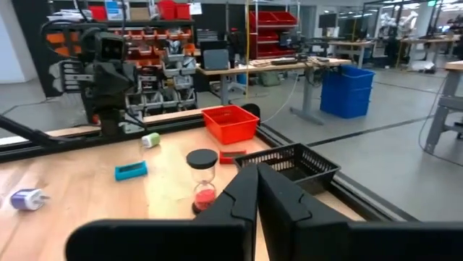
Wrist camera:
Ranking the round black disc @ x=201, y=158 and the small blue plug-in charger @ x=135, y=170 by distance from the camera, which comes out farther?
small blue plug-in charger
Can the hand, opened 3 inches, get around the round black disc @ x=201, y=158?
Yes
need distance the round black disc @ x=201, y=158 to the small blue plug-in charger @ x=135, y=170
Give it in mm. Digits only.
203
